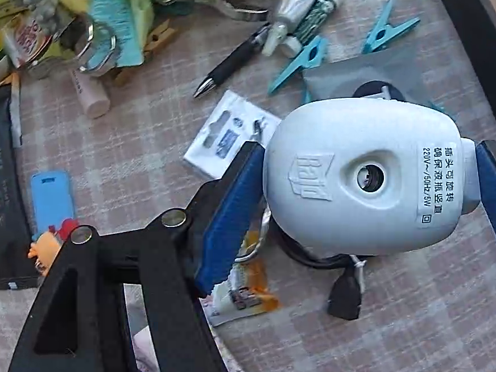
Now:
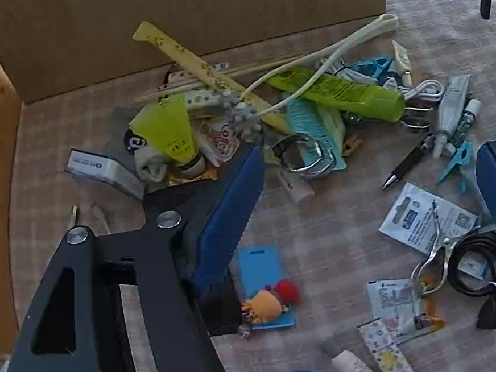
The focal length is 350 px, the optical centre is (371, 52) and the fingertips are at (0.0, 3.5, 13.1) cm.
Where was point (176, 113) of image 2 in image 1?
out of view
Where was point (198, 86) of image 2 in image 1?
out of view
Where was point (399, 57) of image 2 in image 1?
out of view
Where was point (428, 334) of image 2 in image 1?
[256, 317]
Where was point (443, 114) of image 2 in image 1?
out of view
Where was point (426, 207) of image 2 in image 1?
[251, 127]
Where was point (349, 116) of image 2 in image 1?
out of view
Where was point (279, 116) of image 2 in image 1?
out of view
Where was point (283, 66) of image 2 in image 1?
out of view
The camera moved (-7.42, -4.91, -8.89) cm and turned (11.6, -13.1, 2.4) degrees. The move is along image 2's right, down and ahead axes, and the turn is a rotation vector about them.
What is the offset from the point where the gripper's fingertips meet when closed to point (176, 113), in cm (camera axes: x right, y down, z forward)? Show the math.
Same point in image 1: out of view, so can't triangulate
Depth ≈ 27.7 cm
Right of the camera ≈ -17.6 cm
Down from the camera ≈ 5.5 cm
Offset = (right, down, depth) − fingertips = (-17.6, 5.5, 27.7) − (0.0, 3.5, 13.1) = (-17.6, 2.0, 14.6) cm
Would the fingertips close on that exact spot? no
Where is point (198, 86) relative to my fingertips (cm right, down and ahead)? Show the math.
Same point in image 1: out of view, so can't triangulate
Depth ≈ 32.8 cm
Right of the camera ≈ -17.8 cm
Down from the camera ≈ 3.4 cm
Offset = (right, down, depth) − fingertips = (-17.8, 3.4, 32.8) − (0.0, 3.5, 13.1) = (-17.8, -0.1, 19.7) cm
Would the fingertips close on that exact spot? no
